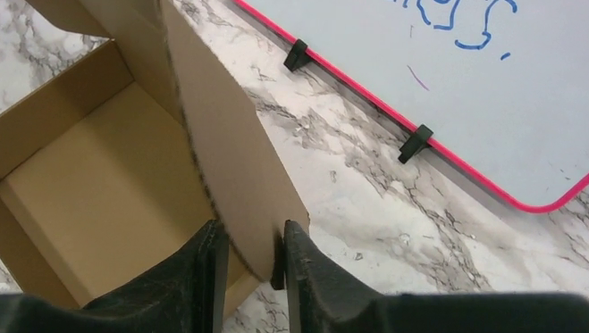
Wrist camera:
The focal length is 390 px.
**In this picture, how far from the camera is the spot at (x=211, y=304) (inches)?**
I'd estimate 4.0 in.

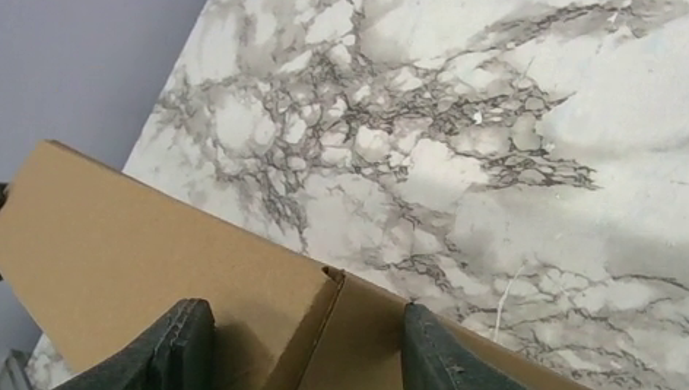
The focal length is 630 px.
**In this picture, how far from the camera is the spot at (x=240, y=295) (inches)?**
I'd estimate 5.9 in.

